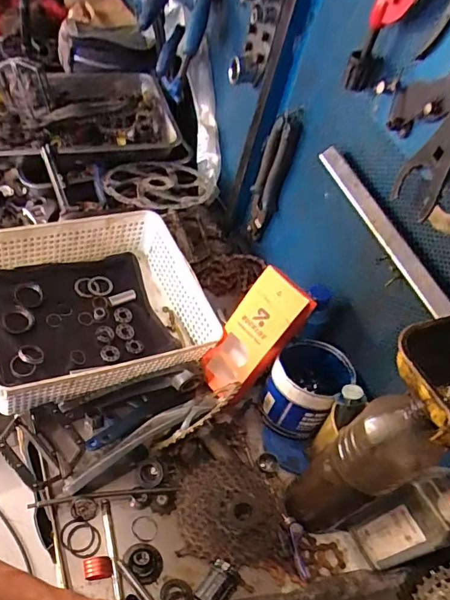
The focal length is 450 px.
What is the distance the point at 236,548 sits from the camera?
494 millimetres

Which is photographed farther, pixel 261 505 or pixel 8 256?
pixel 8 256

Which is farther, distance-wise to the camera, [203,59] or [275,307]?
[203,59]

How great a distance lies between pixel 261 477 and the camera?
55.1cm

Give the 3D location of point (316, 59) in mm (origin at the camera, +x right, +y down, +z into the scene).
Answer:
(96, -271, 699)

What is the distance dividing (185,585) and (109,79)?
1.02 metres

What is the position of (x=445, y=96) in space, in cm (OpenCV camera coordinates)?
(17.6, -15.4, 50.0)

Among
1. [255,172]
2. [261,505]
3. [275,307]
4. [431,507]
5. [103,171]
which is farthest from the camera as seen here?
[103,171]

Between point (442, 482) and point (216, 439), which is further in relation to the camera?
point (216, 439)

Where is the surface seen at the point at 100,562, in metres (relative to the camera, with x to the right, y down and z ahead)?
(-0.137, 0.297, 0.437)

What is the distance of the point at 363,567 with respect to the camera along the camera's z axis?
534 millimetres

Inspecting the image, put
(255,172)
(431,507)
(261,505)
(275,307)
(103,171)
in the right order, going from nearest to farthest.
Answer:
(431,507)
(261,505)
(275,307)
(255,172)
(103,171)

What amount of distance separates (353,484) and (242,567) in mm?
178

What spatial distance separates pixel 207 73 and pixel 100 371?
2.119ft

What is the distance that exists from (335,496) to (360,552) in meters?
0.13

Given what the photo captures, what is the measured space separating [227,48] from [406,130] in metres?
0.48

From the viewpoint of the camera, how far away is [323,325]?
0.64 meters

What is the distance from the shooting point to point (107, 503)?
0.51 meters

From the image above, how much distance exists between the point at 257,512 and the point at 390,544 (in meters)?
0.15

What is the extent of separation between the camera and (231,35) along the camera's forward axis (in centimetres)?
89.5

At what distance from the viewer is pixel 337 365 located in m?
0.67

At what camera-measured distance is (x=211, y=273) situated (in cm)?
83.8

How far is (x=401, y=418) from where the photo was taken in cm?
41.3
